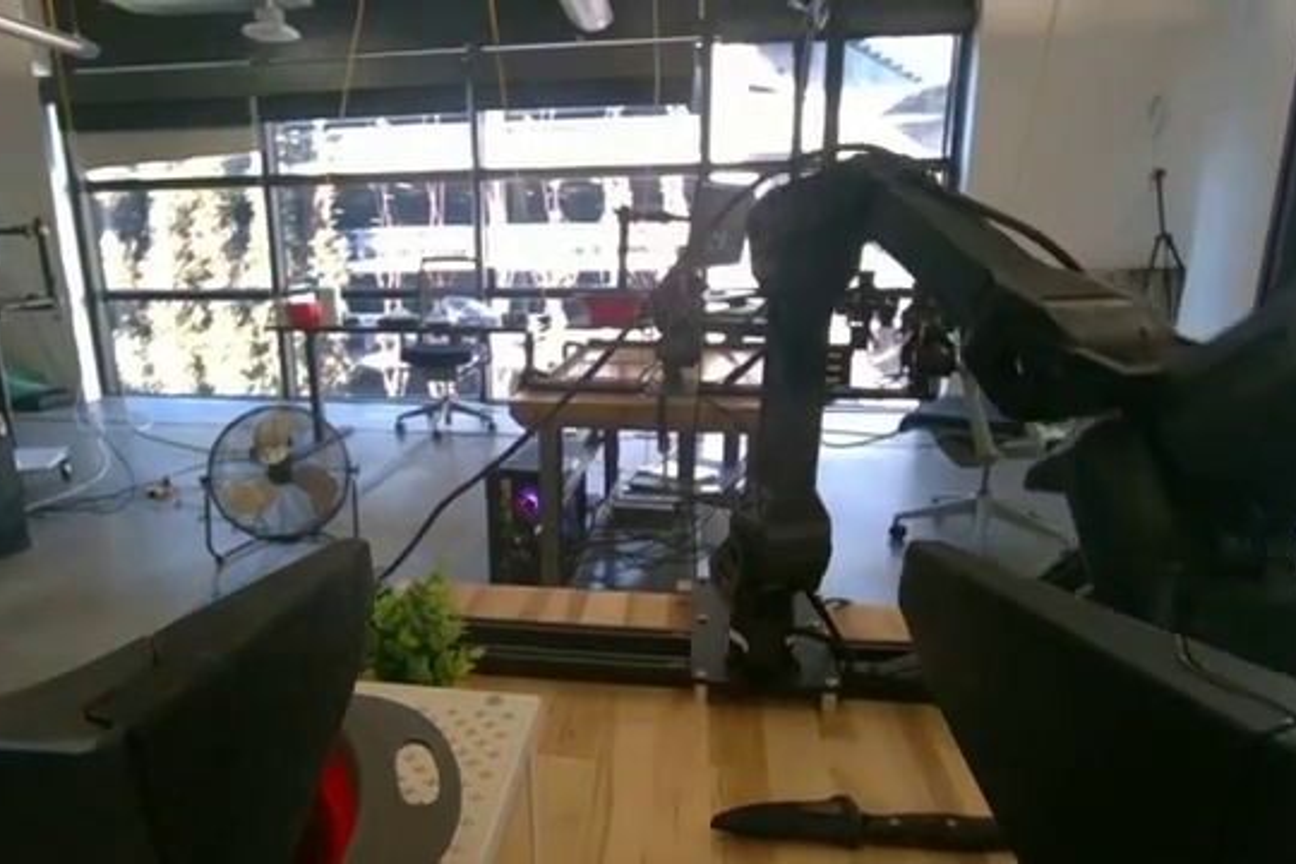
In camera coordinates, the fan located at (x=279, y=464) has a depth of 3.14 metres.
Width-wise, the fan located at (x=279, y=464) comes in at 0.56 metres.
